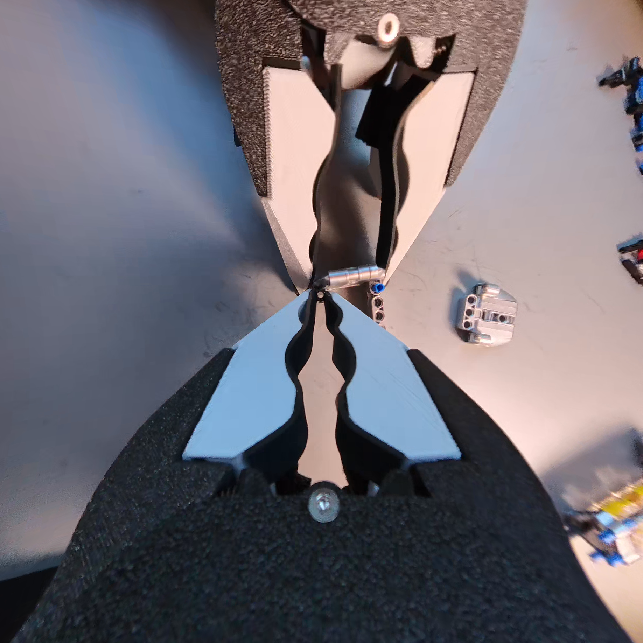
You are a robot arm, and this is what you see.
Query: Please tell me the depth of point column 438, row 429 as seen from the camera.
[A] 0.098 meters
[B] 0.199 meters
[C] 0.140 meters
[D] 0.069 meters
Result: [D]
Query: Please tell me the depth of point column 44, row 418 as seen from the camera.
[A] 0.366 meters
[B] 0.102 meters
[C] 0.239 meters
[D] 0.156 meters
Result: [D]
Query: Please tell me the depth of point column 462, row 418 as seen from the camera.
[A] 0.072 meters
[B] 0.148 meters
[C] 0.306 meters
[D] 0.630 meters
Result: [A]
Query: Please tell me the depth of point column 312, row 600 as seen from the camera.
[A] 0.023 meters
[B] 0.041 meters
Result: [B]
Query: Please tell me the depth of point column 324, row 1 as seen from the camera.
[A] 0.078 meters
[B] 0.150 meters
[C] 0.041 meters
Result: [A]
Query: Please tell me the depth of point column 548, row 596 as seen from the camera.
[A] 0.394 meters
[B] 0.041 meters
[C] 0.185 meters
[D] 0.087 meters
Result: [B]
